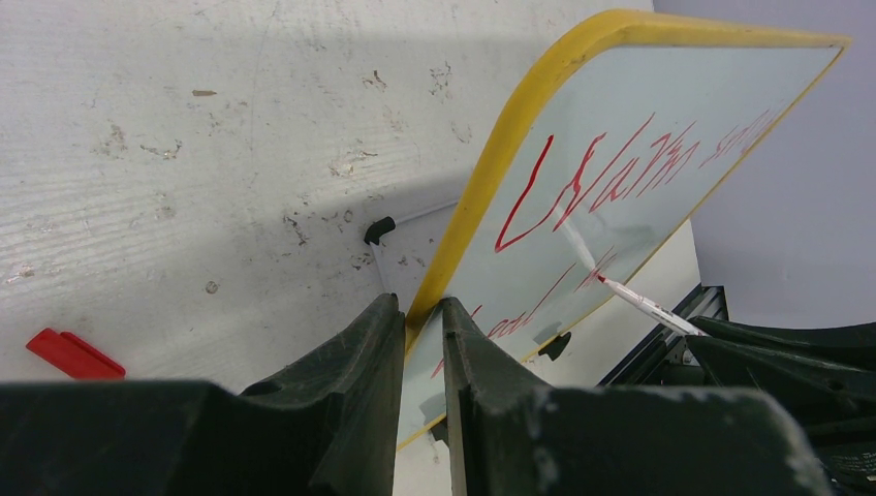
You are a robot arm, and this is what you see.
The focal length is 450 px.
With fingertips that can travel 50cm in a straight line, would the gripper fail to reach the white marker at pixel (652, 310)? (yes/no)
no
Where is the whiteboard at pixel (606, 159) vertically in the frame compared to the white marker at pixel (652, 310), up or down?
up
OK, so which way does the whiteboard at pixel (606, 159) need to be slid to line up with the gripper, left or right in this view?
left
